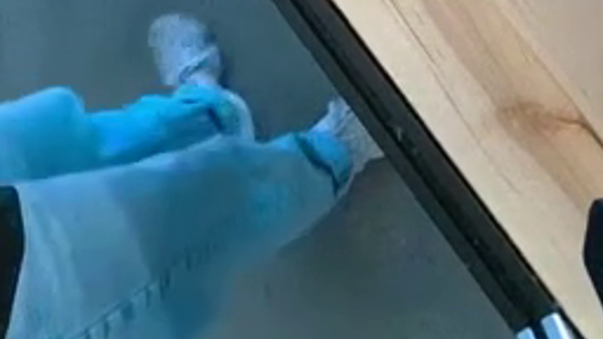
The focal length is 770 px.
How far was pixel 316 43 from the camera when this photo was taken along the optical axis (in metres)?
0.333

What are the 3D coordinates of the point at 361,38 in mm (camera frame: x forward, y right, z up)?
(324, 25, 56)

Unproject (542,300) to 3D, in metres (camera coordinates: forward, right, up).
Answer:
(0.313, 0.094, -0.050)

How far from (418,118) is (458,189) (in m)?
0.033

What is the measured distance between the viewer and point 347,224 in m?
1.244

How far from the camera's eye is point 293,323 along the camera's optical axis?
1.315m

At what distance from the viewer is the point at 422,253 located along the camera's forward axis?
119.8cm

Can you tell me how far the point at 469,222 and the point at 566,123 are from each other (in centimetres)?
5.5

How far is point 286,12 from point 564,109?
122 mm

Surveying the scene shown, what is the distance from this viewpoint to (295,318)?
1.312 metres

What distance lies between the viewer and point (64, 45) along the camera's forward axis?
145.7 cm

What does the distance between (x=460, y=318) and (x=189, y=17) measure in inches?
26.19

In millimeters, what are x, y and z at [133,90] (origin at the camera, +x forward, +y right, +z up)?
(1404, -314, 148)

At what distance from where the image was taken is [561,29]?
0.953ft

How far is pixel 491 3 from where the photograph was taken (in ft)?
0.982

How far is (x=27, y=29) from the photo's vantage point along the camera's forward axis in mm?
1493
